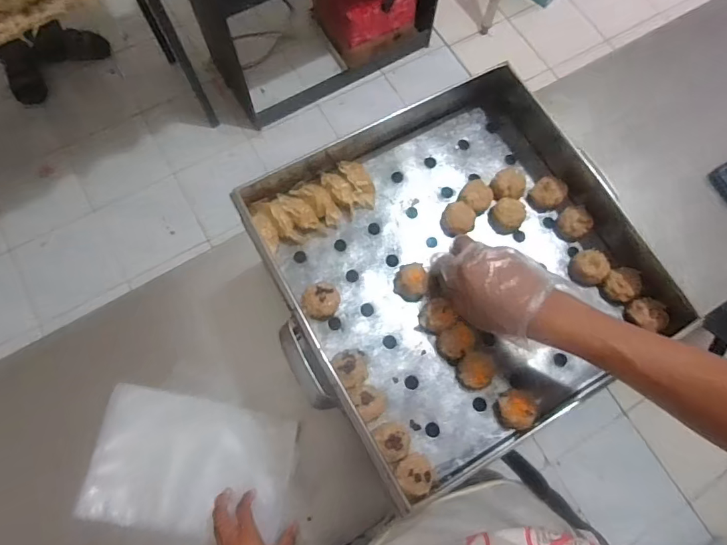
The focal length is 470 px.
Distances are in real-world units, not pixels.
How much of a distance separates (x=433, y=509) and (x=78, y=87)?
1.970 m

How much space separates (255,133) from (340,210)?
1262mm

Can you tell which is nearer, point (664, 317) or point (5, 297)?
point (664, 317)

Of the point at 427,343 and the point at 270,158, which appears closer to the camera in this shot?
the point at 427,343

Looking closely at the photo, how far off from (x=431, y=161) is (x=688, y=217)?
535 millimetres

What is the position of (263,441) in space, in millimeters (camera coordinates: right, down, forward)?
(-147, 249, 686)

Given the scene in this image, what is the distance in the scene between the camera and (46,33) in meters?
1.783

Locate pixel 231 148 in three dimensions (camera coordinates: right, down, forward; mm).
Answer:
(-483, -451, 1695)

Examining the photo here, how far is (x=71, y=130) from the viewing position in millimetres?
1759

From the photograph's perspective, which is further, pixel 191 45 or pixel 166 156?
pixel 191 45

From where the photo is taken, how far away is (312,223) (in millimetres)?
568

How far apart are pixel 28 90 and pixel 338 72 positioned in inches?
46.88

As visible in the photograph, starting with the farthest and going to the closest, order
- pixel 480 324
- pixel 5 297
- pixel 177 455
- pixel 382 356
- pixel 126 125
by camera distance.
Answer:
pixel 126 125 > pixel 5 297 > pixel 177 455 > pixel 382 356 > pixel 480 324

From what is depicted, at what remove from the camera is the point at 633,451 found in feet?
4.769

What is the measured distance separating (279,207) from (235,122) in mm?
1292

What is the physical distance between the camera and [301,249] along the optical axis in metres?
0.574

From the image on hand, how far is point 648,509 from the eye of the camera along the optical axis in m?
1.412

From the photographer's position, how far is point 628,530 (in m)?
1.406

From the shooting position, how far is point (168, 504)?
2.173ft

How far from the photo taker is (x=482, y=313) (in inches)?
18.86

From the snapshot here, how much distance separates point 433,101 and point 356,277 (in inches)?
10.21

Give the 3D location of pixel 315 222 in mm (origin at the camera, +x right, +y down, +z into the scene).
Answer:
(-59, -62, 571)

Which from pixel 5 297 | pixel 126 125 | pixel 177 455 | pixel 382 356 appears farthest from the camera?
pixel 126 125
